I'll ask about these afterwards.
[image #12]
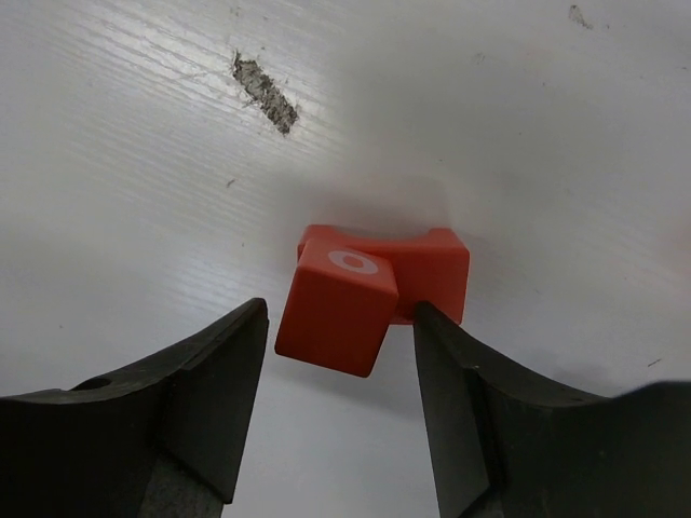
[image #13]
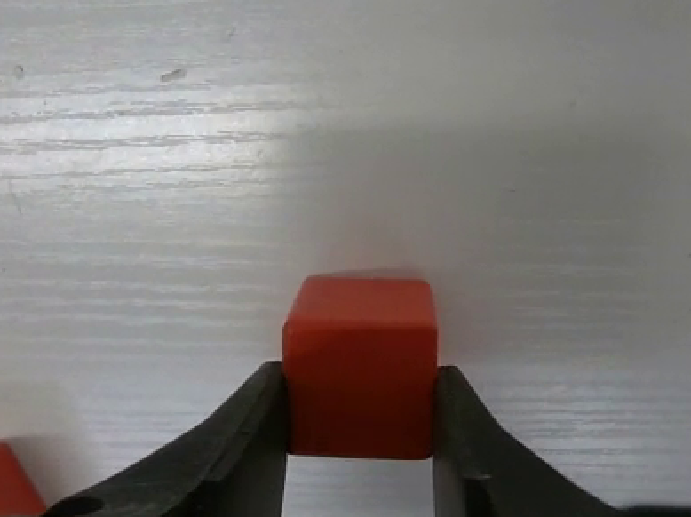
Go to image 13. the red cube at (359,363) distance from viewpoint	13.4 centimetres
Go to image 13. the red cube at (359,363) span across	3.0 centimetres
